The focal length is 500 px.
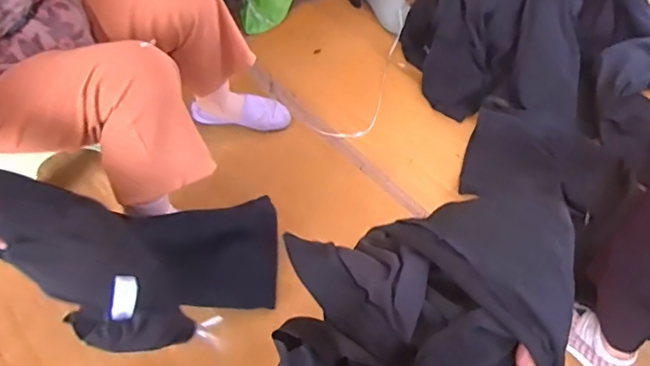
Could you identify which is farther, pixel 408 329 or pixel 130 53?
pixel 130 53

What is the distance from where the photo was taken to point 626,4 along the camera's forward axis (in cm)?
120.0

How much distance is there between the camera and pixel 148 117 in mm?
810

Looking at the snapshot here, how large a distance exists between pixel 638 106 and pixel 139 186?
115.2 centimetres

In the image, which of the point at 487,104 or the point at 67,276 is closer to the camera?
the point at 67,276

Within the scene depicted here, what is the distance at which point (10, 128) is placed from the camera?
867 millimetres

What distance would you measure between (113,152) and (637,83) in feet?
3.67

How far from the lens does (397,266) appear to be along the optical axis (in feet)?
1.34

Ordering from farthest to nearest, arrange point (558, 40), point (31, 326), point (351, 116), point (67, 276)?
point (351, 116) → point (558, 40) → point (31, 326) → point (67, 276)

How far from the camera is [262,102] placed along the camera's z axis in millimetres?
1234

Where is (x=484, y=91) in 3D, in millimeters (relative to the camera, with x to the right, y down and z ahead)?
(382, -220, 1185)

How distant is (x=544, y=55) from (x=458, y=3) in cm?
22.8

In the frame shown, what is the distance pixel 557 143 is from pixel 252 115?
0.70m

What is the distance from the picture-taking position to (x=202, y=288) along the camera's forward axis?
96.5 centimetres

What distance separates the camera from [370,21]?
1.41m

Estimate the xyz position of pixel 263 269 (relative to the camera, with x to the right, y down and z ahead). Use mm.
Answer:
(-131, 186, 1065)

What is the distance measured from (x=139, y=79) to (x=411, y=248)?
55.3 centimetres

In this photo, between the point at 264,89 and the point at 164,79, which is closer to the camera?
the point at 164,79

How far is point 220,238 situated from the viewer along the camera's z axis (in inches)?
37.64

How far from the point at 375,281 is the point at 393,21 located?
110.7 centimetres

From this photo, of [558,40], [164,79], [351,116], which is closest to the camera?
[164,79]

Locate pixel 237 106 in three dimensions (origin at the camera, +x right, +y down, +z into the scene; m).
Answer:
(-0.209, -0.185, 1.218)

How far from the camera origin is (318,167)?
3.846ft
